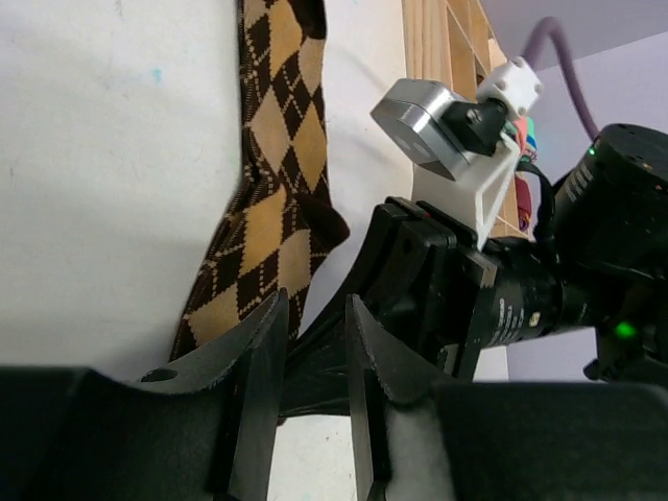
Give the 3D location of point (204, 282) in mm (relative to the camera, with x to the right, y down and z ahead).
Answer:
(-60, 14, 190)

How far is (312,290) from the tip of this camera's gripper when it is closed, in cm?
12.7

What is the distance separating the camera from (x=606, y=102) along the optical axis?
720 mm

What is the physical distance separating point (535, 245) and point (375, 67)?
25.1cm

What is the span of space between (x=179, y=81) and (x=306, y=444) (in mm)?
220

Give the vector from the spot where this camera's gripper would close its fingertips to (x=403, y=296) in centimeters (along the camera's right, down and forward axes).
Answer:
(3.8, 0.2, 3.6)

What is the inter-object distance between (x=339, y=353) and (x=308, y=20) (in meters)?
0.223

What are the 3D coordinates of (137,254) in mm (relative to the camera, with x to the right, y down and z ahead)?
(-84, 0, 175)

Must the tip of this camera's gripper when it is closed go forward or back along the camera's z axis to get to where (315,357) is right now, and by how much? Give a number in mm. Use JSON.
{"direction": "forward", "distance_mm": 46}

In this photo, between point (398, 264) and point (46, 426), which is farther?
point (398, 264)

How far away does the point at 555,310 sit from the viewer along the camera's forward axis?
213mm

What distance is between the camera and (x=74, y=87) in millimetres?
159

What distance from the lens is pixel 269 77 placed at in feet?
0.806

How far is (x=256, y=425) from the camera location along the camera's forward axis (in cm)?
9.1

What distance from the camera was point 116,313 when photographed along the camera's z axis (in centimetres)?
16.5

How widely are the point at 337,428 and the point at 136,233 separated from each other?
19.2 cm

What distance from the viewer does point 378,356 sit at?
0.088 metres

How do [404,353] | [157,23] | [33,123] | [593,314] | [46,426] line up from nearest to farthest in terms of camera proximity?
[46,426], [404,353], [33,123], [157,23], [593,314]

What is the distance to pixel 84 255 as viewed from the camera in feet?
0.514

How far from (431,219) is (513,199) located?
0.543 metres

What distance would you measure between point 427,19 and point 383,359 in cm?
46.8

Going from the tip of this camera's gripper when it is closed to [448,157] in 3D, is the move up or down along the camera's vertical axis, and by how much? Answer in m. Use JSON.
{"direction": "up", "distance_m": 0.059}

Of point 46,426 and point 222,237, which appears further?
point 222,237

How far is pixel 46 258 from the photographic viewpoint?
0.146m

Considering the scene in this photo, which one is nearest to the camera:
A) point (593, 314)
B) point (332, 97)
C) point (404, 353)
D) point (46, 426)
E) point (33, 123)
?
point (46, 426)

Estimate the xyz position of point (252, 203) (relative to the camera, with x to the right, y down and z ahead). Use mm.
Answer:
(-41, -26, 210)
